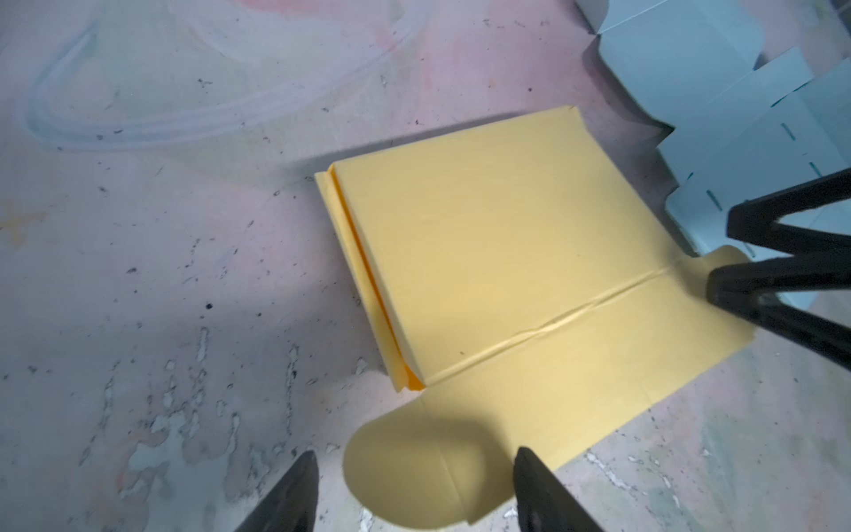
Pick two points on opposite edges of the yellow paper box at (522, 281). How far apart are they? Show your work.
Actual size ≈ 15.3 cm
Opposite edges: (484, 126), (566, 460)
Apparent size = sqrt((566 - 484)^2 + (460 - 126)^2) = 344 px
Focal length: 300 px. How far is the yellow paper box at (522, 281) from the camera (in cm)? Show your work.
Depth = focal length * actual size / apparent size = 300 * 15.3 / 344 = 13.3 cm
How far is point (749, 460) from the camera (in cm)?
21.6
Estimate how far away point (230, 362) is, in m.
0.159
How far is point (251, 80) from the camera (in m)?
0.193
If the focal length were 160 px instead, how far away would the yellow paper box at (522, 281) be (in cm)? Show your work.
Depth = focal length * actual size / apparent size = 160 * 15.3 / 344 = 7.1 cm
